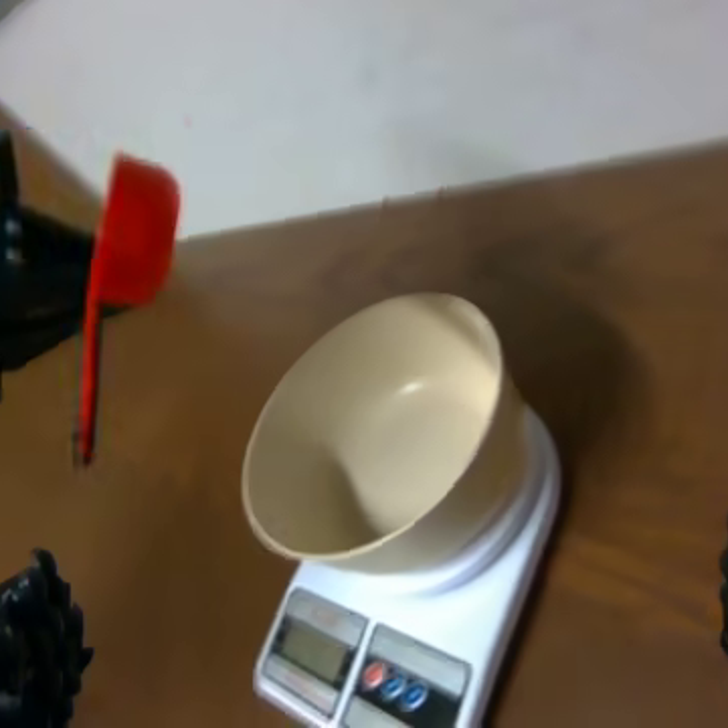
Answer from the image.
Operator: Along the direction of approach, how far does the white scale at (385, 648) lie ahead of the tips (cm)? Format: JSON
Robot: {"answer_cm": 18.7}
